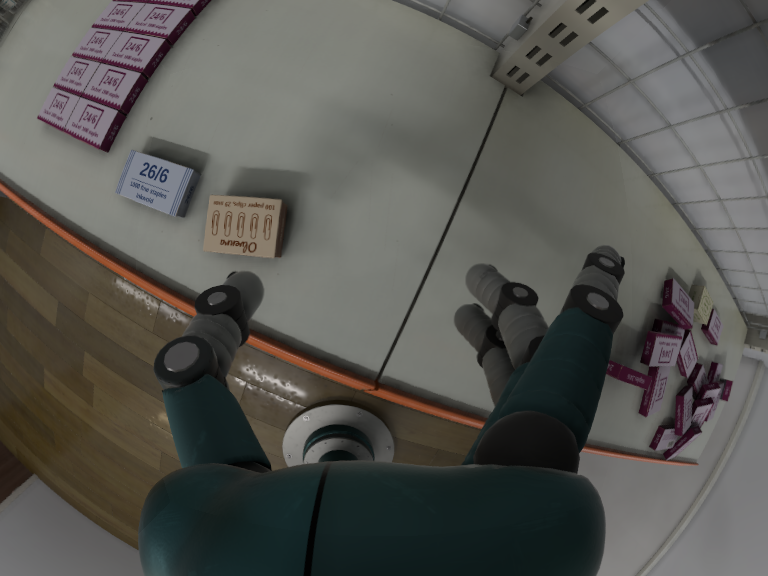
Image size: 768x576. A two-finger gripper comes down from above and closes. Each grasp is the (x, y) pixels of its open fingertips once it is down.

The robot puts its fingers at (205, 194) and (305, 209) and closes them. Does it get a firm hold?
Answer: Yes

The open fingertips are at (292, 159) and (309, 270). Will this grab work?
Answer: No

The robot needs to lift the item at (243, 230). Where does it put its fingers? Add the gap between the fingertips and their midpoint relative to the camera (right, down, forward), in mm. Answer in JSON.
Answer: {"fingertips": [[244, 271], [255, 184]], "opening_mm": 59, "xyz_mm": [-90, -40, 195]}

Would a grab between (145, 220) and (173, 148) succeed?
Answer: Yes

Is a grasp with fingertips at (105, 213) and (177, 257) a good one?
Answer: No

